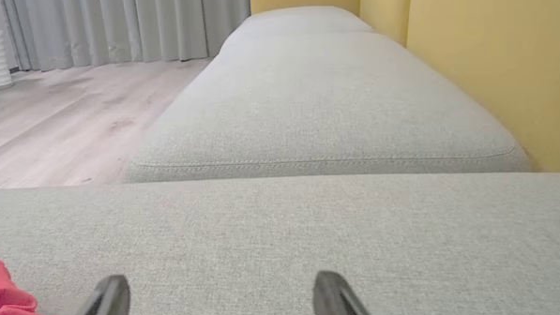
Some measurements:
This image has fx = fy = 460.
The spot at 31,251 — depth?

It's about 31.2 centimeters away.

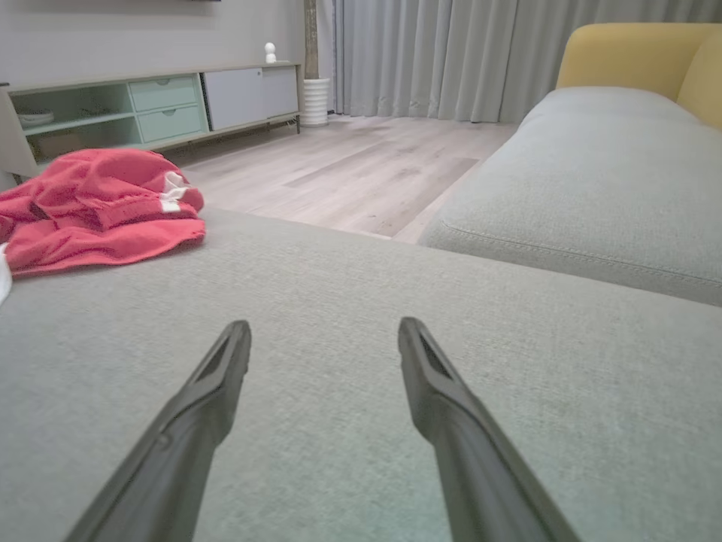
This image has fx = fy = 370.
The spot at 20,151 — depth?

It's about 145.3 centimeters away.

